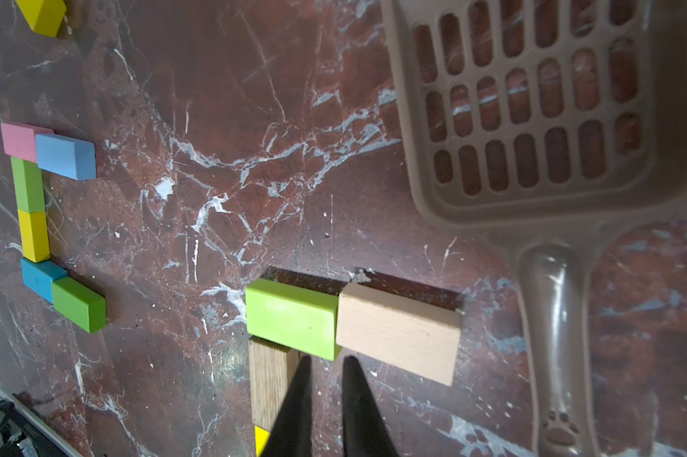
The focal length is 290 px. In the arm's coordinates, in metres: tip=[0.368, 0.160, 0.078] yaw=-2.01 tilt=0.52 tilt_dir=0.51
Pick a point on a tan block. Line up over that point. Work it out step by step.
Tan block: pixel (398, 330)
Spot straight below the gripper: (384, 278)
Offset right in the image: about 0.012 m
Offset up in the image: about -0.018 m
Image right, in the arm's axes = (cos(yaw), sin(yaw)) = (cos(-2.01), sin(-2.01)) = (-0.425, -0.905)
Image up, in the arm's axes = (-sin(yaw), cos(yaw)) = (0.905, -0.425)
Move = offset right * image right + offset up * image up = 0.012 * (-0.425, -0.905) + (-0.018) * (0.905, -0.425) = (-0.021, -0.003) m
New position = tip + move = (0.368, 0.160) + (-0.021, -0.003) = (0.347, 0.157) m
Length of the move = sqrt((-0.021)^2 + (-0.003)^2) = 0.021 m
Lined up before the move (within 0.02 m)? 0.021 >= 0.02, so no
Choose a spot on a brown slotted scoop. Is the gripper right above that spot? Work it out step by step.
Brown slotted scoop: pixel (554, 42)
Spot straight below the gripper: (384, 278)
Offset right in the image: about 0.063 m
Offset up in the image: about 0.103 m
Image right, in the arm's axes = (cos(yaw), sin(yaw)) = (cos(-2.01), sin(-2.01)) = (-0.425, -0.905)
Image up, in the arm's axes = (-sin(yaw), cos(yaw)) = (0.905, -0.425)
Move = offset right * image right + offset up * image up = 0.063 * (-0.425, -0.905) + 0.103 * (0.905, -0.425) = (0.066, -0.101) m
New position = tip + move = (0.368, 0.160) + (0.066, -0.101) = (0.434, 0.059) m
Length of the move = sqrt(0.066^2 + (-0.101)^2) = 0.121 m
Lined up (within 0.02 m)? 0.121 >= 0.02, so no
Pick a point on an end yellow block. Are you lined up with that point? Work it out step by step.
End yellow block: pixel (41, 4)
Spot straight below the gripper: (384, 278)
Offset right in the image: about -0.264 m
Offset up in the image: about 0.165 m
Image right, in the arm's axes = (cos(yaw), sin(yaw)) = (cos(-2.01), sin(-2.01)) = (-0.425, -0.905)
Image up, in the arm's axes = (-sin(yaw), cos(yaw)) = (0.905, -0.425)
Move = offset right * image right + offset up * image up = -0.264 * (-0.425, -0.905) + 0.165 * (0.905, -0.425) = (0.262, 0.169) m
New position = tip + move = (0.368, 0.160) + (0.262, 0.169) = (0.630, 0.329) m
Length of the move = sqrt(0.262^2 + 0.169^2) = 0.312 m
Lined up (within 0.02 m)? 0.312 >= 0.02, so no
